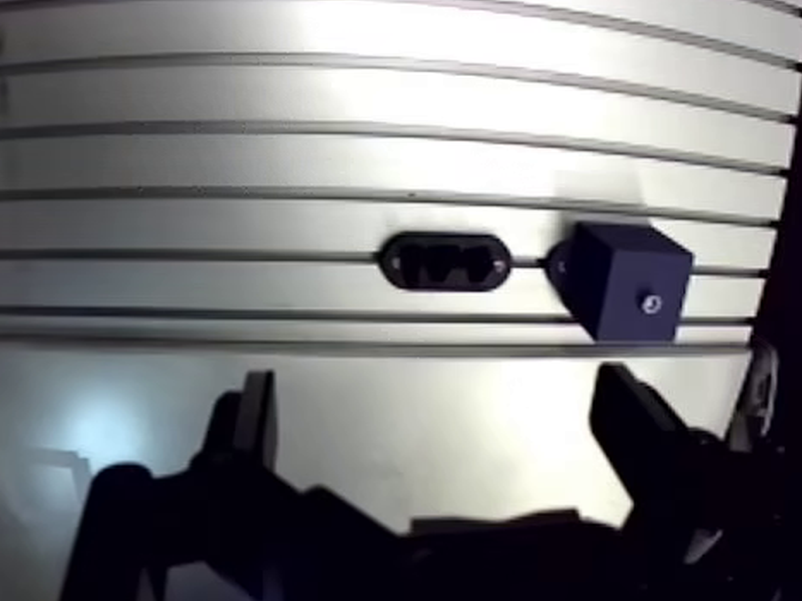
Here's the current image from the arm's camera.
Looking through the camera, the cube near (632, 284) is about 0.45 metres away.
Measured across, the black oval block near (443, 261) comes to 0.05 metres.
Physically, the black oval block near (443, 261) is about 0.11 metres in length.
